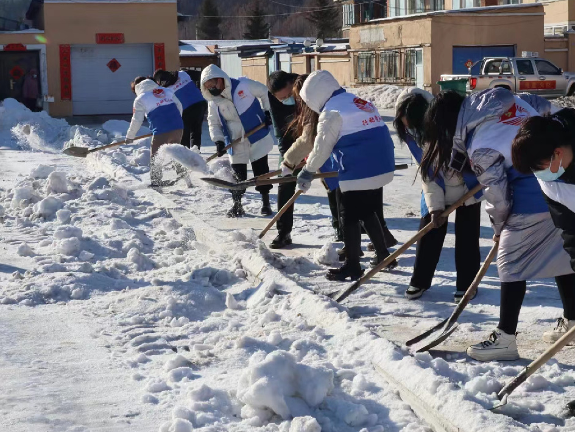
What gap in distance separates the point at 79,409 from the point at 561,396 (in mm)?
2181

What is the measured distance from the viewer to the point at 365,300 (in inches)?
237

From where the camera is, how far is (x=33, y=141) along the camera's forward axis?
19.8 meters

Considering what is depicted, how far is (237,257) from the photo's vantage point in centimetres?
704

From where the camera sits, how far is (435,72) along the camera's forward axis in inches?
1271

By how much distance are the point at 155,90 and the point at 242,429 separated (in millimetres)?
8106

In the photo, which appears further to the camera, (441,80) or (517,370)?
(441,80)

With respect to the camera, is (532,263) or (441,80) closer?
(532,263)

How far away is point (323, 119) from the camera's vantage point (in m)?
6.25

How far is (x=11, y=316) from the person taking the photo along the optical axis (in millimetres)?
5903

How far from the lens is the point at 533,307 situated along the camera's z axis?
5.53m

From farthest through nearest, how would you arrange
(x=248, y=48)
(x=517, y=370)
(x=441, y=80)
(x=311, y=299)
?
(x=248, y=48) → (x=441, y=80) → (x=311, y=299) → (x=517, y=370)

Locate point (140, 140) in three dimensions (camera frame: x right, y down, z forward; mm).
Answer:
(-2876, -1472, 17819)

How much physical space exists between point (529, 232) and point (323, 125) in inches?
83.5

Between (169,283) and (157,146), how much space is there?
207 inches

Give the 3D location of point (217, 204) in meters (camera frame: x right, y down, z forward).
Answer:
(-0.81, -0.14, 10.46)

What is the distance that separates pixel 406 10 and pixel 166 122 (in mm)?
40293

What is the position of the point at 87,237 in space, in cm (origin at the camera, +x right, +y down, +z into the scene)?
(-180, 19, 821)

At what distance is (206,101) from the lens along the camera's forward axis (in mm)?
13318

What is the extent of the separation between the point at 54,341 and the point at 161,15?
27.2 metres

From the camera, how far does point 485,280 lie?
6.33m

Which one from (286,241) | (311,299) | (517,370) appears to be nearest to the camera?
(517,370)

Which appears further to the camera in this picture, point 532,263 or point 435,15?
point 435,15
